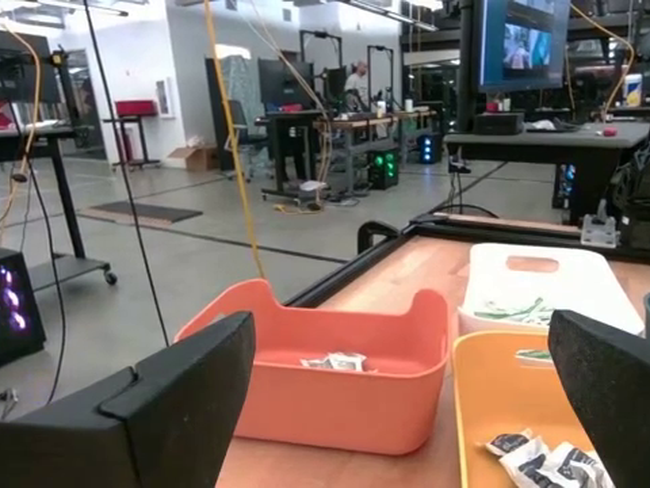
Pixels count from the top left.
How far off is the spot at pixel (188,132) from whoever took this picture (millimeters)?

4930 mm

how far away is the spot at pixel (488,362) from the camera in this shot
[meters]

0.32 m

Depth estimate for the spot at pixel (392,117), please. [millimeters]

4061 mm

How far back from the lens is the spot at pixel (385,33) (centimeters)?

480 cm

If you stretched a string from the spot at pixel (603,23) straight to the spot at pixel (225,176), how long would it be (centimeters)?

407 cm

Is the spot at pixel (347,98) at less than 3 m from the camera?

Nope

